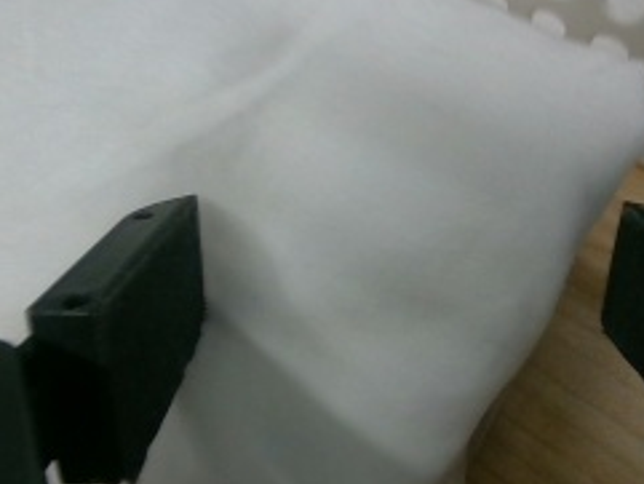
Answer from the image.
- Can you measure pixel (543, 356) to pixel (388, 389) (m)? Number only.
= 0.053
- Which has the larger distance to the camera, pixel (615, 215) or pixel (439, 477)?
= pixel (615, 215)
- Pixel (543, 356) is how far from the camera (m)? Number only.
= 0.138
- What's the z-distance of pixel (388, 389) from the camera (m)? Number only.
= 0.105
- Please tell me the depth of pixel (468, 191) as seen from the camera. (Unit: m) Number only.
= 0.121
